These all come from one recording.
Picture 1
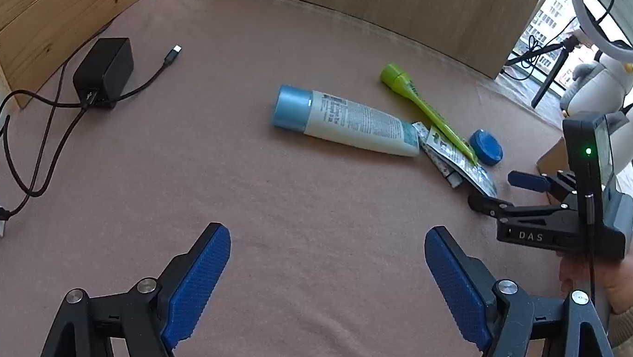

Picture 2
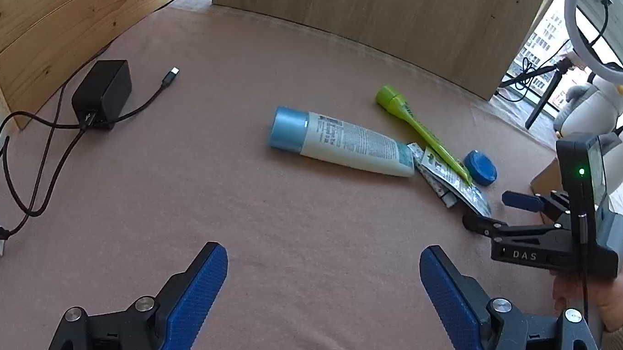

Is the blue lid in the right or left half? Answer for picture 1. right
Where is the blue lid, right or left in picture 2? right
